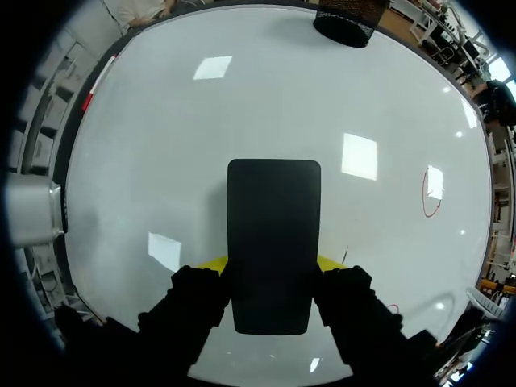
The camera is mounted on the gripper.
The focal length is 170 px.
Quick check: width of the eraser? Tell me briefly. 5 centimetres, roughly.
Could you figure out which of the whiteboard and the eraser is farther away? Tell me briefly. The whiteboard, it's more distant.
